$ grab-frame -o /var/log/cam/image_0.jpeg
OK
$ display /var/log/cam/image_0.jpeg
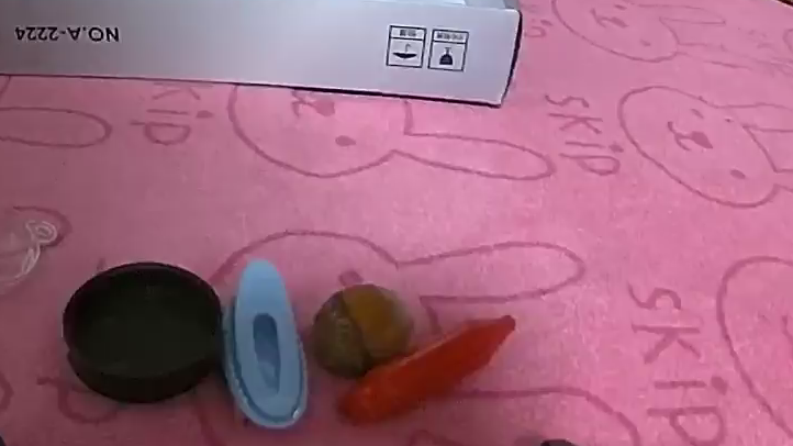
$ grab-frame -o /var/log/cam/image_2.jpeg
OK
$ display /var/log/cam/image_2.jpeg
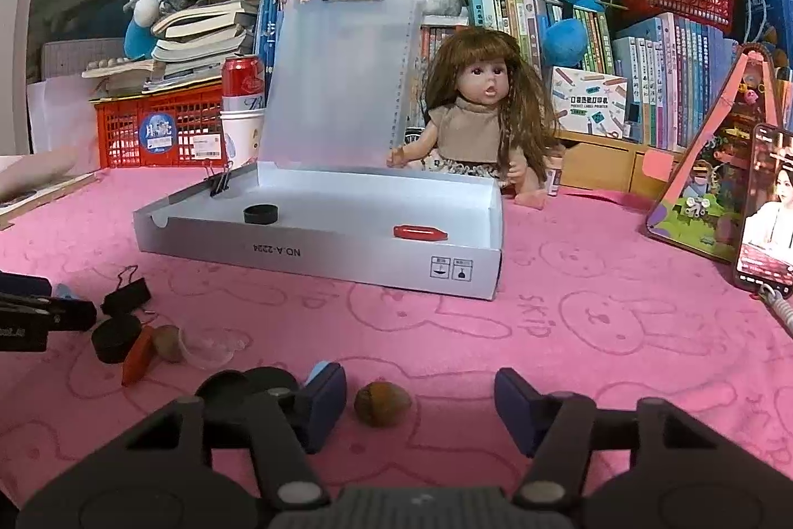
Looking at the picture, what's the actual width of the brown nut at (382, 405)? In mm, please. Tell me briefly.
Maybe 21 mm.

